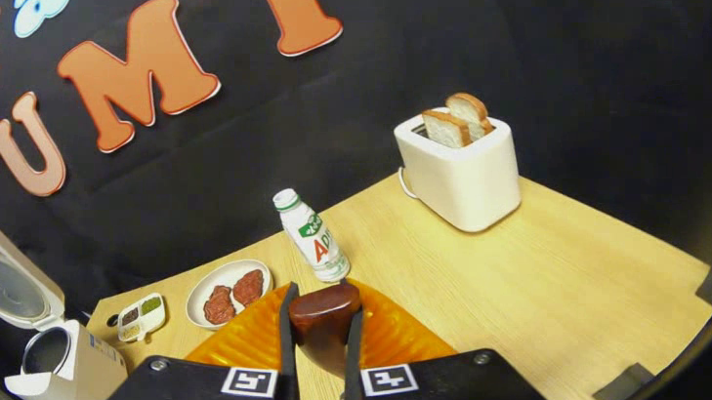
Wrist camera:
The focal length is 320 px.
Prompt: Find the depth of the point at (x=323, y=323).
Response: 109 mm

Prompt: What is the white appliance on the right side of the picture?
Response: A toaster with bread in it

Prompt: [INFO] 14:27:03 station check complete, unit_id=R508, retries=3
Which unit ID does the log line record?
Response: The log line records the unit ID R508.

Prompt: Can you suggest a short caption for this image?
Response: Robot gripper at a breakfast table

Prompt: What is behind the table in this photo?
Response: A dark backdrop with large orange letters on it is behind the table.

Prompt: Can you tell how far point (x=308, y=316) is from the camera?
Response: 108 mm

Prompt: Is the separation between point (x=390, y=19) and the camera under 860 mm? True or false?
Response: True

